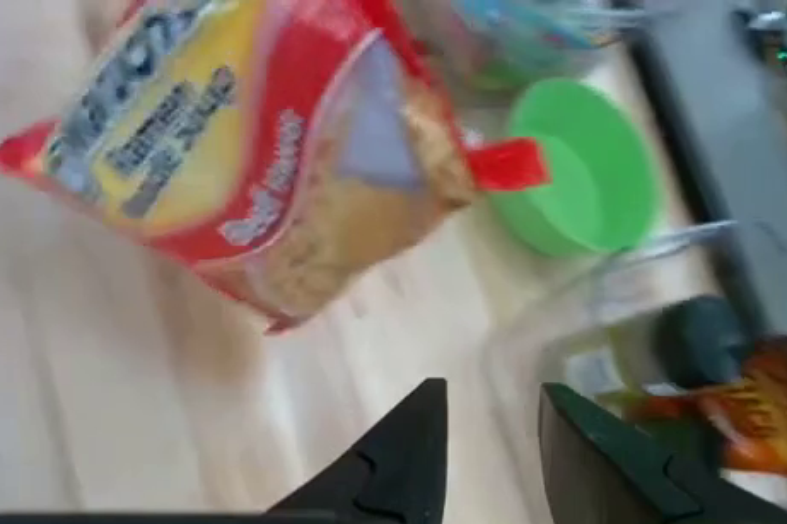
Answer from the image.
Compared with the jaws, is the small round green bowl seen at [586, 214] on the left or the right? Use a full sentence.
In the photo, the small round green bowl seen at [586, 214] is found to the right of the gripper.
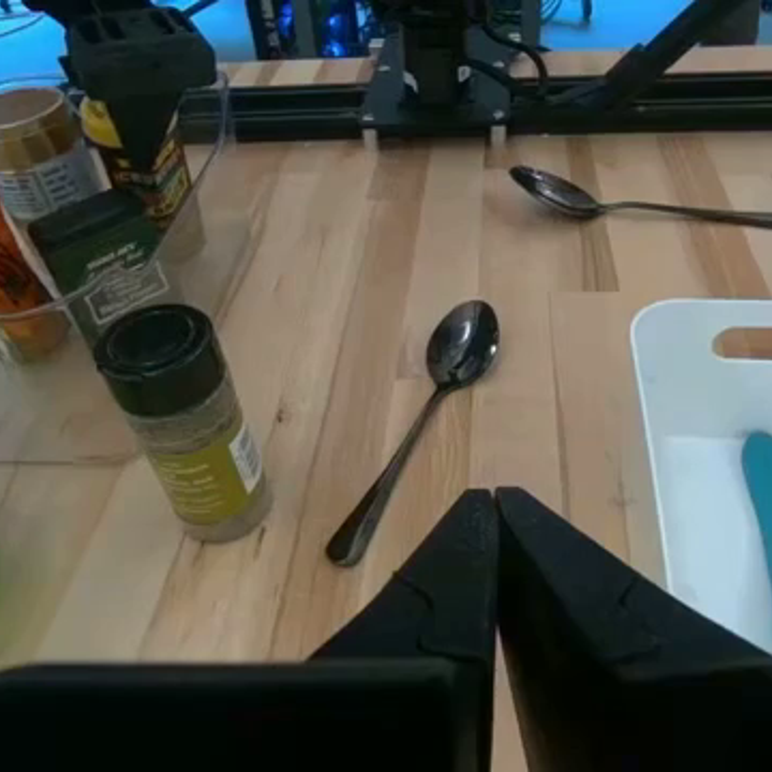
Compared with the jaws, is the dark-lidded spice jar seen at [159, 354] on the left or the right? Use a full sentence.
In the photo, the dark-lidded spice jar seen at [159, 354] is found to the left of the gripper.
